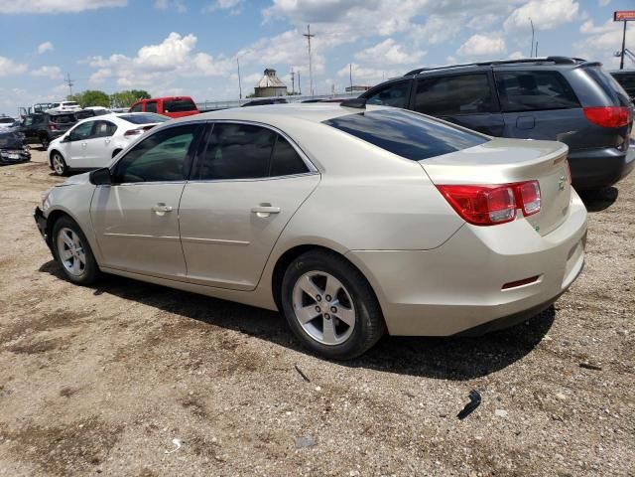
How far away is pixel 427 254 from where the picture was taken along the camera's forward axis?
2.83m

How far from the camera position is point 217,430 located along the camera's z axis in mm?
2814

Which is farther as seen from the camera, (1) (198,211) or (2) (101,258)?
(2) (101,258)

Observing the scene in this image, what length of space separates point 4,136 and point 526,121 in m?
17.1

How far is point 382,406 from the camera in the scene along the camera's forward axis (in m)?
2.89

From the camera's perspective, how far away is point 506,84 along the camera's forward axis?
21.1 feet

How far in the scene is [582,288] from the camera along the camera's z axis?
166 inches

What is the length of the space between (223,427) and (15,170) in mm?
16334

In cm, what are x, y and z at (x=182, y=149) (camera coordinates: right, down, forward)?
(-103, -68, 409)

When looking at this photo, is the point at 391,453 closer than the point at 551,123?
Yes

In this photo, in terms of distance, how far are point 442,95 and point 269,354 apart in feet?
15.6

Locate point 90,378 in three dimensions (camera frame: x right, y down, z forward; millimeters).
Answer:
(-1466, 901, 3475)

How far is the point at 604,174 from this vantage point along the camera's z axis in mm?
5992

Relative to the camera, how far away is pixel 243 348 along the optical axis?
3701mm

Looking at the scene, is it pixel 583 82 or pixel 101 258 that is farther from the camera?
pixel 583 82

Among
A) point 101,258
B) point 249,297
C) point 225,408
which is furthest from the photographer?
point 101,258

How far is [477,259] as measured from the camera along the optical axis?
8.96 ft

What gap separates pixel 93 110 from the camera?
2553 centimetres

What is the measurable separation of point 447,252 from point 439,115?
4642 mm

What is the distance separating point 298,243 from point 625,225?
430 centimetres

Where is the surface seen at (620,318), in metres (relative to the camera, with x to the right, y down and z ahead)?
(2.06, 0.54, 3.66)

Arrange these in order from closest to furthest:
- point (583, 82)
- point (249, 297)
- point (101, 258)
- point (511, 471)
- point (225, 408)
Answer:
1. point (511, 471)
2. point (225, 408)
3. point (249, 297)
4. point (101, 258)
5. point (583, 82)

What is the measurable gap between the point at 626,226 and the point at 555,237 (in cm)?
340
